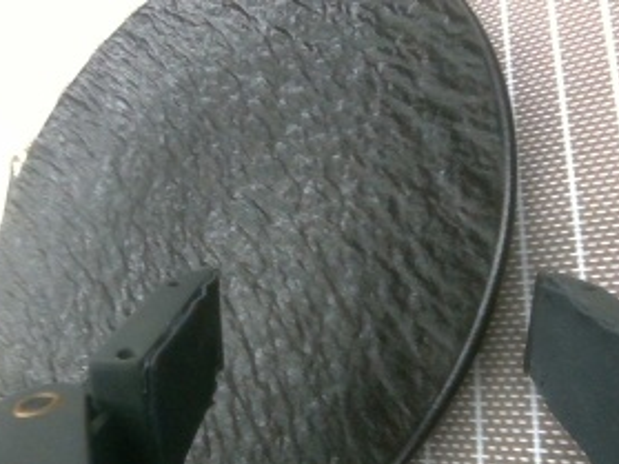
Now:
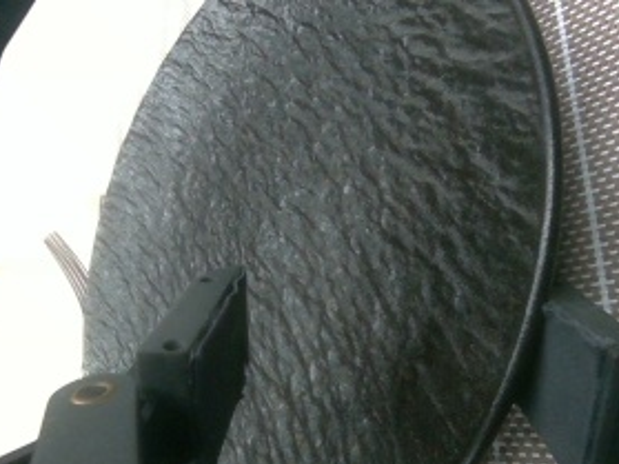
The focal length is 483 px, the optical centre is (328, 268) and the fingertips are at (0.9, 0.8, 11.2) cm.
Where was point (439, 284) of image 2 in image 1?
[396, 285]
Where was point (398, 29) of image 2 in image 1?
[374, 55]
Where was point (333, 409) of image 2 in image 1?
[280, 392]
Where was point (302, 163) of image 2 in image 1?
[262, 158]
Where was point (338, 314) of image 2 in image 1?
[289, 304]
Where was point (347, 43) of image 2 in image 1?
[320, 56]
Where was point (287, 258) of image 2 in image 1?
[237, 247]
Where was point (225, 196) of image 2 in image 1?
[171, 178]
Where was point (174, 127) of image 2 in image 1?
[118, 100]
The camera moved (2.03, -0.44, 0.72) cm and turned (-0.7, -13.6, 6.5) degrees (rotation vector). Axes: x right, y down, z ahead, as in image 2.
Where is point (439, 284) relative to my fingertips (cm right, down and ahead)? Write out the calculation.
In image 1: (396, 285)
Lens distortion: small
Without the rotation = (396, 285) rotated by (0.7, 13.6, -6.5) degrees = (520, 265)
Disparity in x = 520 − 439 = 81 px
Pixels from centre = 520 − 328 = 192 px
Depth = (focal length × move right − pixels from centre × move ahead) ÷ disparity = (483 × 2.03 − 192 × 0.72) ÷ 81 = (980.49 − 138.24) ÷ 81 = 842.25 ÷ 81 = 10.4 cm
Right of the camera = (x − centre x) × depth ÷ focal length = (439 − 328) × 10.4 ÷ 483 = 2.4 cm
Down from the camera = (y − centre y) × depth ÷ focal length = (284 − 268) × 10.4 ÷ 483 = 0.3 cm
Offset = (right, down, depth) − fingertips = (2.4, 0.3, 10.4) − (0.9, 0.8, 11.2) = (1.5, -0.5, -0.8) cm
Between the fingers? yes
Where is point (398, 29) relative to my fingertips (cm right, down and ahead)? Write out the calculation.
In image 1: (374, 55)
Lens distortion: small
Without the rotation = (374, 55) rotated by (0.7, 13.6, -6.5) degrees = (468, 27)
Disparity in x = 468 − 398 = 70 px
Pixels from centre = 468 − 328 = 140 px
Depth = (focal length × move right − pixels from centre × move ahead) ÷ disparity = (483 × 2.03 − 140 × 0.72) ÷ 70 = (980.49 − 100.8) ÷ 70 = 879.69 ÷ 70 = 12.6 cm
Right of the camera = (x − centre x) × depth ÷ focal length = (398 − 328) × 12.6 ÷ 483 = 1.8 cm
Down from the camera = (y − centre y) × depth ÷ focal length = (29 − 268) × 12.6 ÷ 483 = -6.2 cm
Offset = (right, down, depth) − fingertips = (1.8, -6.2, 12.6) − (0.9, 0.8, 11.2) = (0.9, -7.0, 1.4) cm
Between the fingers? no
